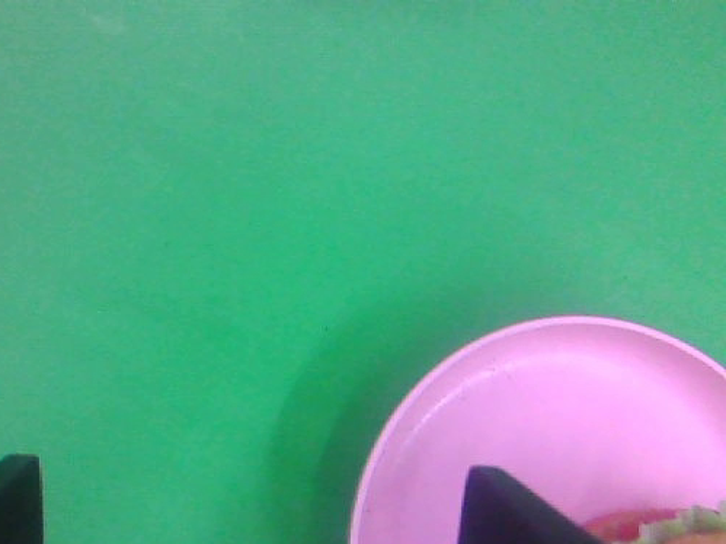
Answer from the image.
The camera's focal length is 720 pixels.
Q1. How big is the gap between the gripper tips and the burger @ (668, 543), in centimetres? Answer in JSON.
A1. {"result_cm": 20.7}

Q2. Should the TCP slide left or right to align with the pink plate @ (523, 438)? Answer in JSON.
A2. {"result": "right"}

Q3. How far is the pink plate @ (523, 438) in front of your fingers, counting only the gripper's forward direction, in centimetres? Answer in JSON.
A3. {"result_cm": 17.5}

